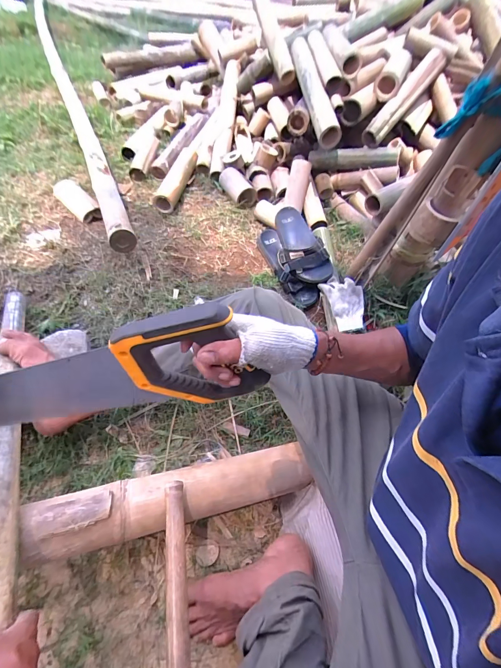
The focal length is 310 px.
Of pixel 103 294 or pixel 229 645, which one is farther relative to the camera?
pixel 103 294

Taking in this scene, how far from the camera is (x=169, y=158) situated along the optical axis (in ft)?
3.836

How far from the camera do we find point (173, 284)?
34.78 inches

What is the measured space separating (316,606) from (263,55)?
1642 millimetres

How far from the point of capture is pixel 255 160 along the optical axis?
1148 millimetres

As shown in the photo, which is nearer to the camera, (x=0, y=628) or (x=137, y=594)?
(x=0, y=628)

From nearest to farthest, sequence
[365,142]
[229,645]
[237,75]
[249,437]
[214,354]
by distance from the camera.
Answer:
[214,354] < [229,645] < [249,437] < [365,142] < [237,75]

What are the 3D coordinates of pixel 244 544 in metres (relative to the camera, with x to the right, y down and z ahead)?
(-0.012, 0.397, 0.594)

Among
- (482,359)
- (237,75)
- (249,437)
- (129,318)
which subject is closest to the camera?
(482,359)

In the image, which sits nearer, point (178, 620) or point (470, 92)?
point (178, 620)

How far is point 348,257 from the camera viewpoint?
0.985 metres

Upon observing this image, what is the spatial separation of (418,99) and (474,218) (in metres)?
0.697

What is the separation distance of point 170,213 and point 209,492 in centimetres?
86.8

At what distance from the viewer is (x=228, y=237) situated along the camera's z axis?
0.996 meters

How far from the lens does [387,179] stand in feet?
3.464

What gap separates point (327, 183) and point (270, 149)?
25.2 centimetres

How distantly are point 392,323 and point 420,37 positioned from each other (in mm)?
1007

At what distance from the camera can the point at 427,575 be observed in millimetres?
284

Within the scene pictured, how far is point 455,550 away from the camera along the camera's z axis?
23.9cm

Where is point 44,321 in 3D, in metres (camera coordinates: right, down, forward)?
(-0.512, -0.031, 0.783)

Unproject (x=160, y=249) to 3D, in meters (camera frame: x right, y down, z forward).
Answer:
(-0.270, -0.252, 0.941)

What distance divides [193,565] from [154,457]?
0.705 ft

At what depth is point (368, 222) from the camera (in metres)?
0.988
